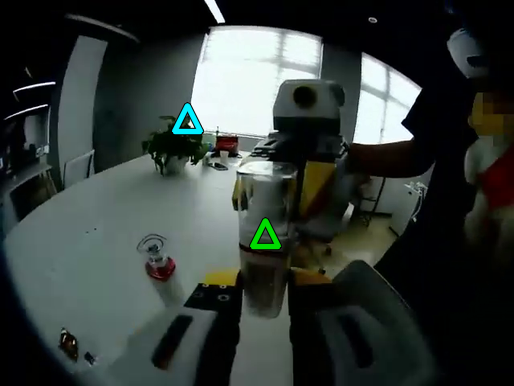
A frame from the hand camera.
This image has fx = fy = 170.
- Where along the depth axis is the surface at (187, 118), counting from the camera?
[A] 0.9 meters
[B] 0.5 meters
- [A]
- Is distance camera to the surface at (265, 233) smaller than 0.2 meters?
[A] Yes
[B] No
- [A]
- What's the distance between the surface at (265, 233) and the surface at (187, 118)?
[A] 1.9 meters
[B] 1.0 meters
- [B]
